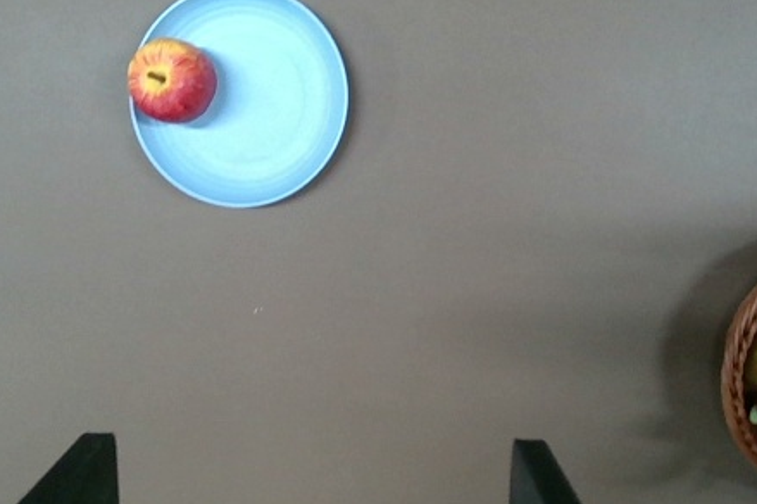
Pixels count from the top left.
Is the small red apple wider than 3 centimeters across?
Yes
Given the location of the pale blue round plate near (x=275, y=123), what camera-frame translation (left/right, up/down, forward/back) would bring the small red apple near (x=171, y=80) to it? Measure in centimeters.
8.1 centimeters to the right, 2.9 centimeters down, 5.5 centimeters forward
